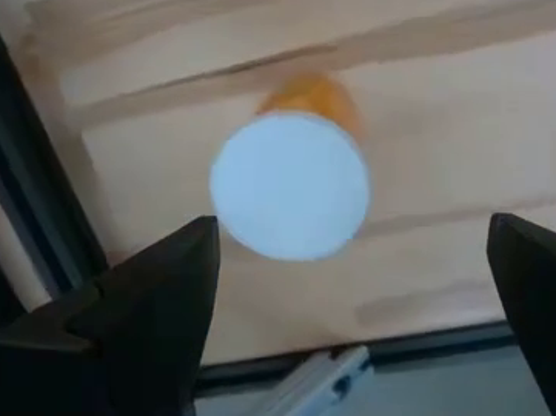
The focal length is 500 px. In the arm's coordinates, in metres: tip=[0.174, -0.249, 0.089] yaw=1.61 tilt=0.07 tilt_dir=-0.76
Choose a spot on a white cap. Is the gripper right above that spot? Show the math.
White cap: pixel (290, 184)
Where the gripper would land: (351, 173)
Offset right in the picture ≈ -0.017 m
Offset up in the picture ≈ -0.003 m
Picture right, in the arm's axes = (cos(yaw), sin(yaw)) = (cos(1.61), sin(1.61)) = (-0.039, 0.999)
Picture up, in the arm's axes = (-sin(yaw), cos(yaw)) = (-0.999, -0.039)
Move = offset right × picture right + offset up × picture up = -0.017 × (-0.039, 0.999) + (-0.003) × (-0.999, -0.039) = (0.004, -0.017) m
Target = tip + move = (0.174, -0.249) + (0.004, -0.017) = (0.178, -0.266) m
Length of the move = √(0.004² + (-0.017)²) = 0.017 m
Lined up (within 0.02 m)? 0.017 < 0.02, so yes
